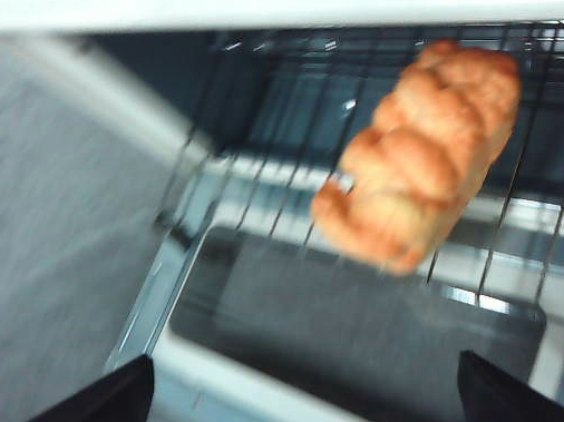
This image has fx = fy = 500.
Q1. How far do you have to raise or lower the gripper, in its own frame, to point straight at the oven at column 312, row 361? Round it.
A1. 0.11 m down

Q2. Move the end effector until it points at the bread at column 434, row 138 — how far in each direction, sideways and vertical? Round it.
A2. 0.05 m right, then 0.04 m up

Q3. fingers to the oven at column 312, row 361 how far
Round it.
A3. ~0.21 m

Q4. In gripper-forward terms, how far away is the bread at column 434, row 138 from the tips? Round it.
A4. ~0.11 m

